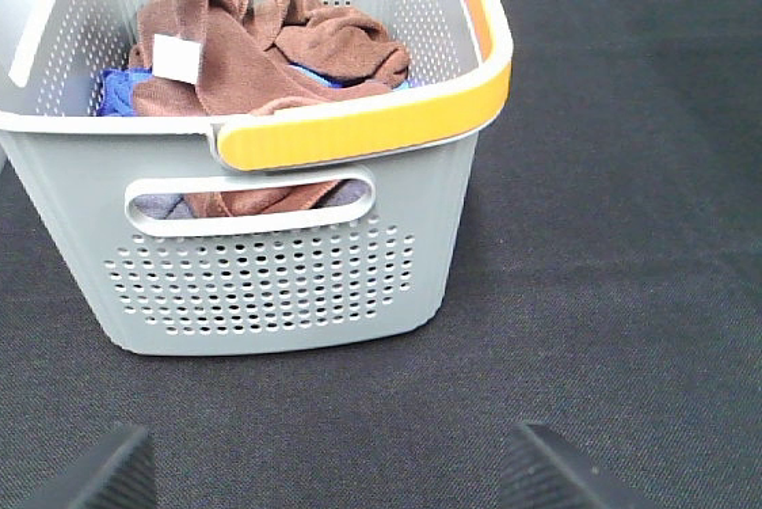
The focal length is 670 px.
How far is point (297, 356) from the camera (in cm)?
44.0
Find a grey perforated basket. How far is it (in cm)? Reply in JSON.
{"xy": [308, 278], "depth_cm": 38.0}
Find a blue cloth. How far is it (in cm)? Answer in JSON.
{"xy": [118, 82], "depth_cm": 50.7}
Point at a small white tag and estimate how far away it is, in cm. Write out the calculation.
Location: (175, 54)
Opposite edges: (154, 54), (200, 63)
Size in pixels = sqrt((200 - 154)^2 + (63 - 54)^2) = 47 px
Physical size ≈ 3.3 cm
Depth = focal length * physical size / size in pixels = 670 * 3.3 / 47 = 47.0 cm
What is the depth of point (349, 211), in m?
0.340
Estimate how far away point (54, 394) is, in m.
0.427
